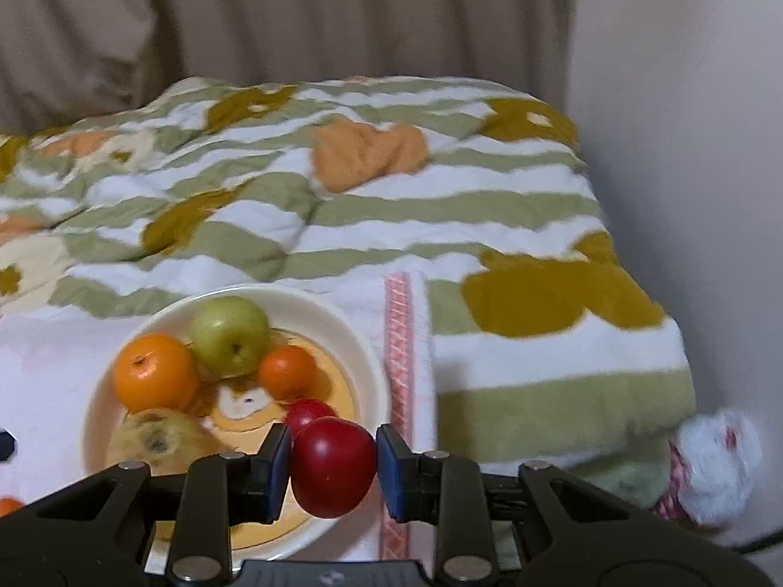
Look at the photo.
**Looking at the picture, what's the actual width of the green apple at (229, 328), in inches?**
The green apple at (229, 328) measures 2.0 in across.

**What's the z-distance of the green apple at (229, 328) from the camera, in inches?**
From where the picture was taken, the green apple at (229, 328) is about 11.2 in away.

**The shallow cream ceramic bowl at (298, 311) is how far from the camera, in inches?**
The z-distance from the camera to the shallow cream ceramic bowl at (298, 311) is 12.5 in.

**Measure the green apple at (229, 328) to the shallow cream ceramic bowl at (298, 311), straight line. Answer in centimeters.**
The vector from the green apple at (229, 328) to the shallow cream ceramic bowl at (298, 311) has a length of 5.5 cm.

